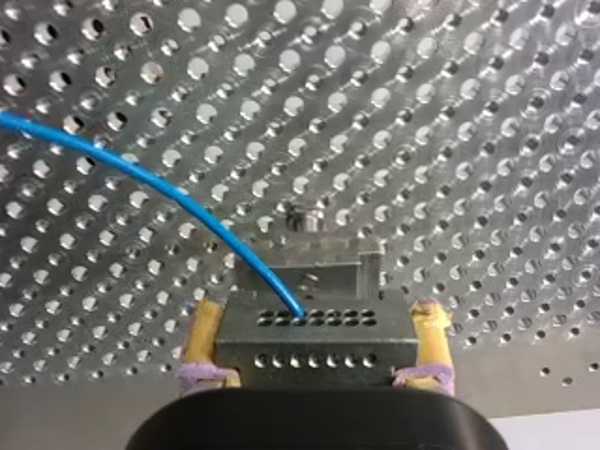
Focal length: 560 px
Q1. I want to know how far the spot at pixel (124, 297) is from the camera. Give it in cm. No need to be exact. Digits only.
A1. 31

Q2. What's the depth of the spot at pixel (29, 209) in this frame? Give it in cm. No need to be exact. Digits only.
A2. 28

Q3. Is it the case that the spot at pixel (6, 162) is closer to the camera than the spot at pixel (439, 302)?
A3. yes

